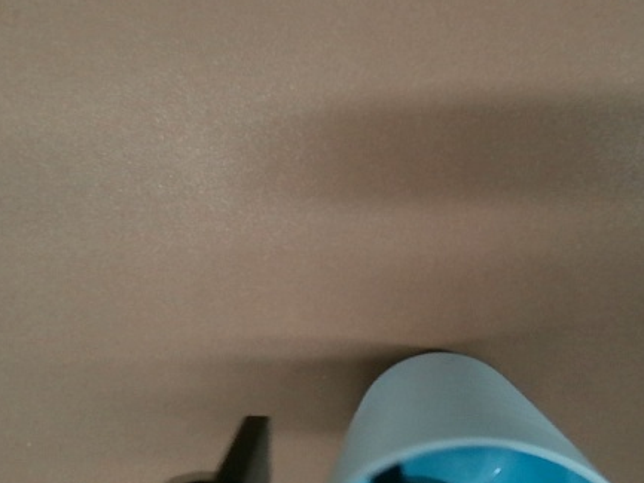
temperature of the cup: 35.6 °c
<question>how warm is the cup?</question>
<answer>the cup is at 35.6 °c.</answer>
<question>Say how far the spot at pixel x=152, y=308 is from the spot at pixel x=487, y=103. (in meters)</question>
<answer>0.129 m</answer>
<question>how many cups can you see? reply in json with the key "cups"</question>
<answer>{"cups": 1}</answer>
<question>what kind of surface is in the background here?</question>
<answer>a plain brownish surface</answer>
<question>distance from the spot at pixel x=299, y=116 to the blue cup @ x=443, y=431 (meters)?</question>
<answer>0.108 m</answer>
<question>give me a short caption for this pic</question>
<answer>pale blue cup on a brown surface</answer>
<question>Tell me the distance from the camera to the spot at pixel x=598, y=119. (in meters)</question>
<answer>0.175 m</answer>
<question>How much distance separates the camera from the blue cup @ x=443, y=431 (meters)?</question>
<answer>0.120 m</answer>
